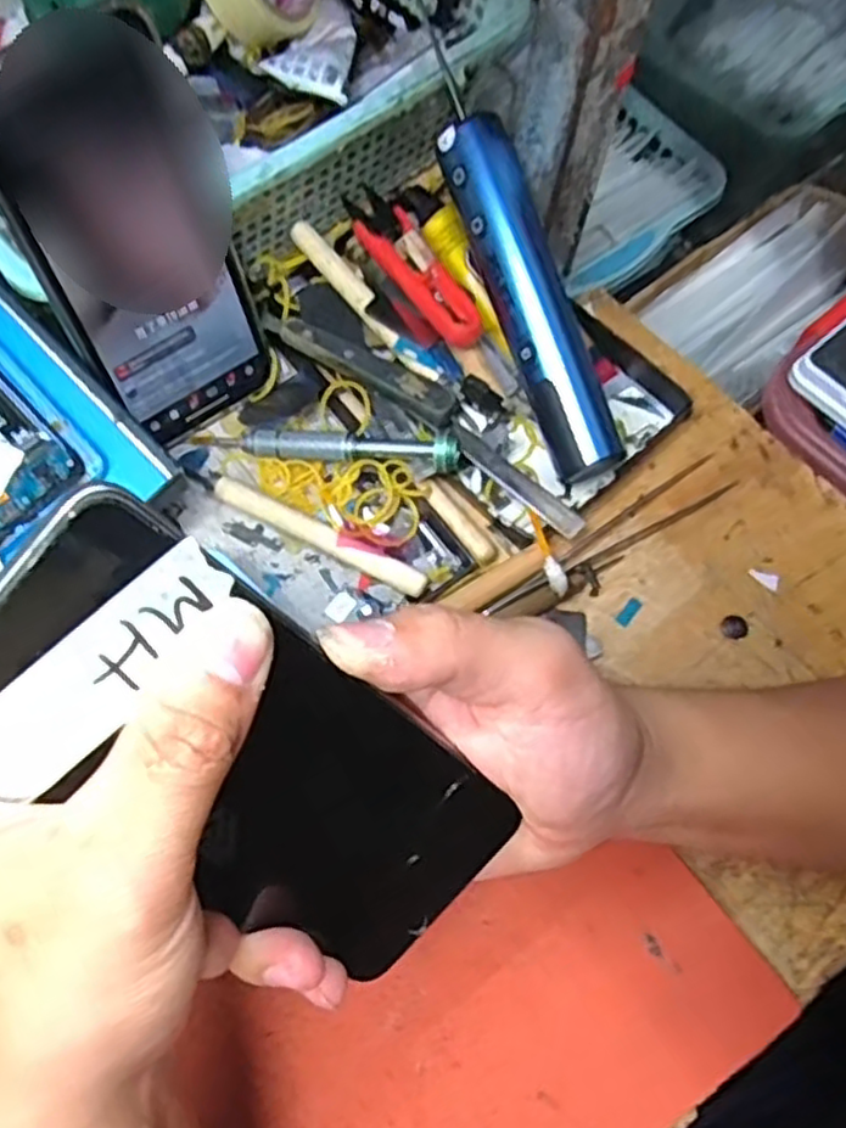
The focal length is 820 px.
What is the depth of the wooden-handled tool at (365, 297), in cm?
37.7
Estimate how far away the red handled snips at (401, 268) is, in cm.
37.4
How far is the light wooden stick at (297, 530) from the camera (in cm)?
35.7
